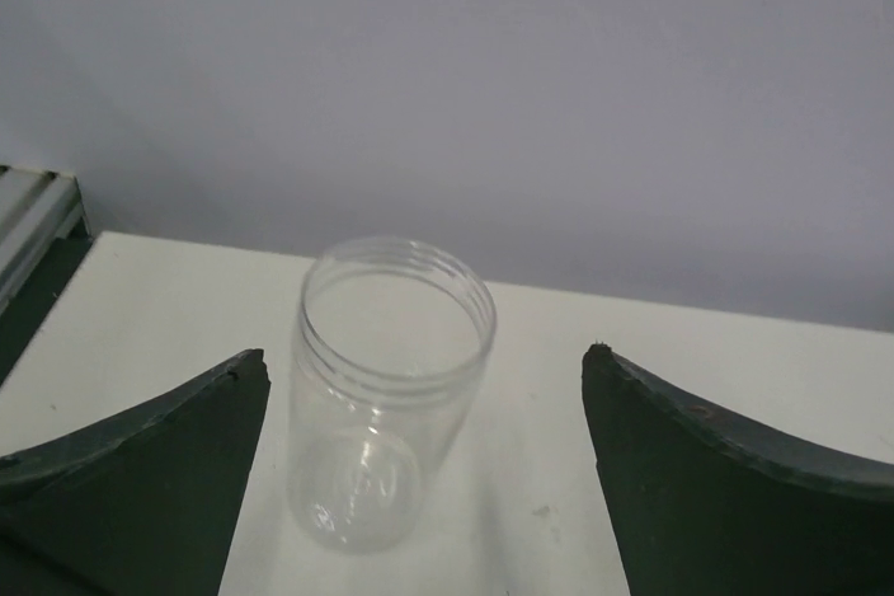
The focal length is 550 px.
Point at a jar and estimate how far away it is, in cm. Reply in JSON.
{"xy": [395, 310], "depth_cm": 34.1}
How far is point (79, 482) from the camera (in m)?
0.07
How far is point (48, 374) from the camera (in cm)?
26.3
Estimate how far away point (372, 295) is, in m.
0.35
